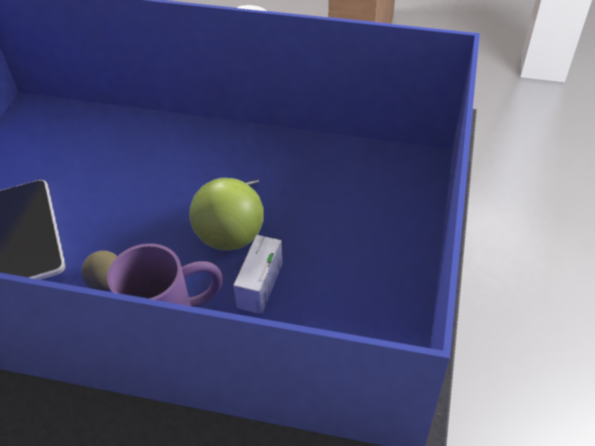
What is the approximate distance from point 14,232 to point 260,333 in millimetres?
399

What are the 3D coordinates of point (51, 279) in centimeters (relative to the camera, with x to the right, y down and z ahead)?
(-26.6, 6.1, 76.6)

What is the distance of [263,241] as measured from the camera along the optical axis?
29.11 inches

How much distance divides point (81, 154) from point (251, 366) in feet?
1.44

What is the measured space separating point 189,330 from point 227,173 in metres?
0.34

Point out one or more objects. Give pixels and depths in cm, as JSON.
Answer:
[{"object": "box", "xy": [258, 274], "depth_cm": 71.2}]

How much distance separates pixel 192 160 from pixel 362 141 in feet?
0.70

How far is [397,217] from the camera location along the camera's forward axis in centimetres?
81.1

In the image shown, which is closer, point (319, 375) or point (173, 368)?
point (319, 375)

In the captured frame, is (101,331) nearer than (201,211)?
Yes

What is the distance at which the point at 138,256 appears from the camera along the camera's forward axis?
683 mm

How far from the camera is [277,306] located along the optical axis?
0.74 meters

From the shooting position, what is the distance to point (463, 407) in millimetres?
1529

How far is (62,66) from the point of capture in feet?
3.02

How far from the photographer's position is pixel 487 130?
6.873ft

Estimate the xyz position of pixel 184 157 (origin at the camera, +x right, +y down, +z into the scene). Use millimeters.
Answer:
(-141, -82, 883)

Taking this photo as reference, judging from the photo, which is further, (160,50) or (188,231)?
(160,50)

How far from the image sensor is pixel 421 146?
0.89 m
